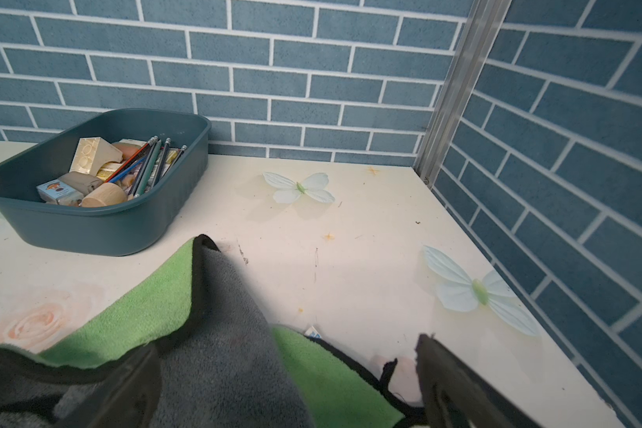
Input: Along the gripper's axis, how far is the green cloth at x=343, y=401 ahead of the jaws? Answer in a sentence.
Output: Along the tool axis, the green cloth at x=343, y=401 sits beyond the tool tip by 3.9 cm.
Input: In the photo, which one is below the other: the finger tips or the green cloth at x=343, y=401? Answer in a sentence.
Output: In the photo, the green cloth at x=343, y=401 is below the finger tips.
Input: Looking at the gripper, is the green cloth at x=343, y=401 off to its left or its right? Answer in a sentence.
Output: The green cloth at x=343, y=401 is positioned to the gripper's right.
